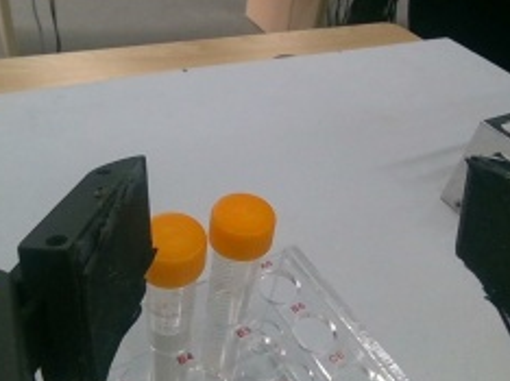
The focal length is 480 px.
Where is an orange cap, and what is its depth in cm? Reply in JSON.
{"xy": [243, 223], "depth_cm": 14.7}
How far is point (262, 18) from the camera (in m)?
2.33
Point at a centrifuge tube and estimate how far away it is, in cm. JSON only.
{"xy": [177, 234], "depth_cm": 13.9}
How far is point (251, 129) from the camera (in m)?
0.41
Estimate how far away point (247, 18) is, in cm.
241.5
